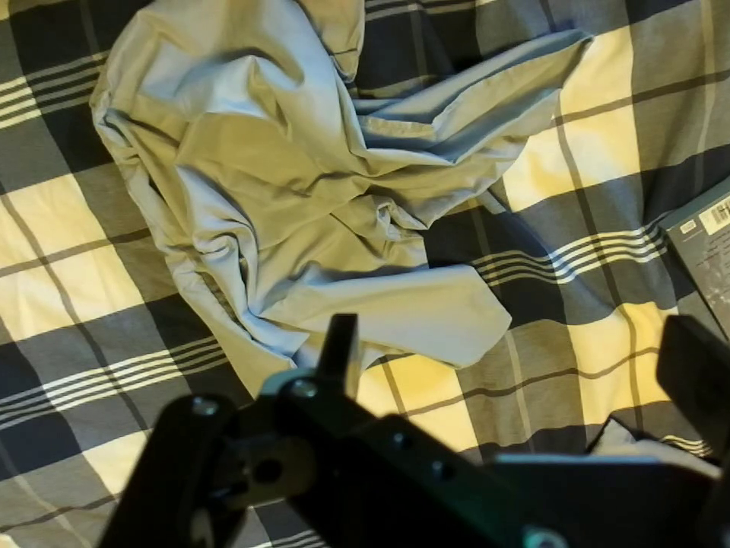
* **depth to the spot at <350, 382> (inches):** 5
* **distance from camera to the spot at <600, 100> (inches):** 23
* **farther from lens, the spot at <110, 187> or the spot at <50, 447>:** spot at <50, 447>
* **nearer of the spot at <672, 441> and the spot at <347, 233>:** spot at <347, 233>
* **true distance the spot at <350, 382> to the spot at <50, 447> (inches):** 28
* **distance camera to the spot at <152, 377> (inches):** 27
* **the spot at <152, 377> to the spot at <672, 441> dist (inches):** 26
